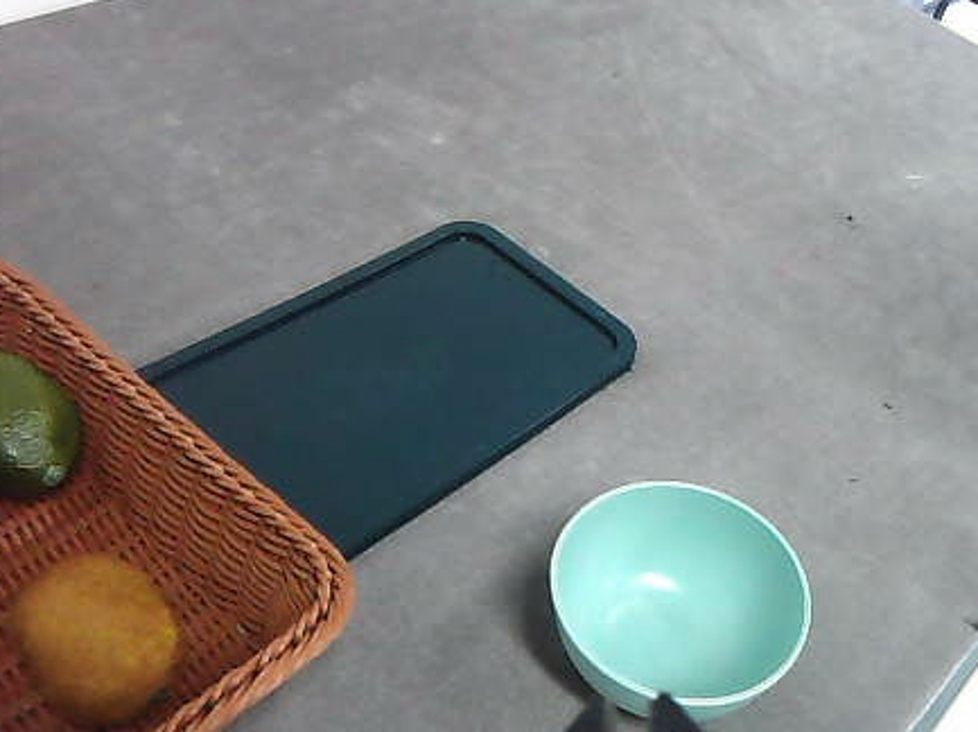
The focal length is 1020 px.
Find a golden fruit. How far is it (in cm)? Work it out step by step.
Pixel: (98, 635)
Opposite edges: (61, 564), (137, 715)
Apparent size = √((137 - 61)² + (715 - 564)²) = 169 px
Actual size ≈ 6.8 cm
Distance = focal length · actual size / apparent size = 1020 · 6.8 / 169 = 41.0 cm
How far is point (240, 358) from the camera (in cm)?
57.0
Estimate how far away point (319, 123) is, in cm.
73.2
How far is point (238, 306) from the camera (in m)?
0.601
